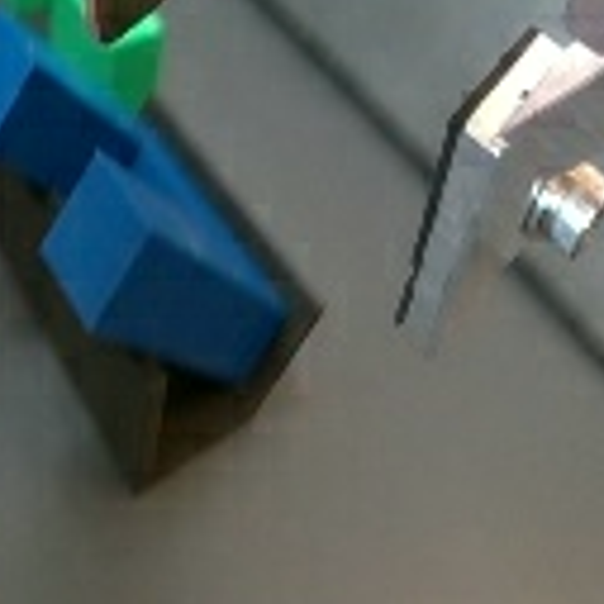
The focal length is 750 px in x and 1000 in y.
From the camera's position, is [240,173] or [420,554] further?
[240,173]

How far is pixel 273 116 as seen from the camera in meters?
0.430

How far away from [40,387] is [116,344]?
2.14 inches

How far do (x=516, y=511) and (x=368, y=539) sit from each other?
2.74 inches

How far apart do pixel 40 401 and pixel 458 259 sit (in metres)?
0.211

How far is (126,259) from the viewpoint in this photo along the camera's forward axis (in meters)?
0.213

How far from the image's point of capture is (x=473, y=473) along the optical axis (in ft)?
1.068

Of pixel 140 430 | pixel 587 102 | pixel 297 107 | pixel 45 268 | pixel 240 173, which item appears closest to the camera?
pixel 587 102

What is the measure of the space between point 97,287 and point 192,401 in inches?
3.42

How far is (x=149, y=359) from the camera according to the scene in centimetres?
24.5

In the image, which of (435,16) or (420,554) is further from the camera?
(435,16)

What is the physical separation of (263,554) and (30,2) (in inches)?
11.27

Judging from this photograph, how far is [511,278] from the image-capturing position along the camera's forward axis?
0.406 meters

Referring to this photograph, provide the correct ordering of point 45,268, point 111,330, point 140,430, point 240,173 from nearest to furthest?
point 111,330 → point 140,430 → point 45,268 → point 240,173

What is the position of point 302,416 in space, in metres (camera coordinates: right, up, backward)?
(-0.001, -0.036, -0.315)

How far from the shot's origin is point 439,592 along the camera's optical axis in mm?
289

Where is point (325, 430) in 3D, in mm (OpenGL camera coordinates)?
(9, -40, -315)

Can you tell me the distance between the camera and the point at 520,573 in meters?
0.304

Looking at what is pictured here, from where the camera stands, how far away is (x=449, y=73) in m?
0.438

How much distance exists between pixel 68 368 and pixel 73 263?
76mm

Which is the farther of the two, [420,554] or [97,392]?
[420,554]

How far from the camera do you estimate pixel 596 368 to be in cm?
38.6

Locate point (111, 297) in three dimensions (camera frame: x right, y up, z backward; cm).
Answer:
(-5.6, 0.1, -21.4)
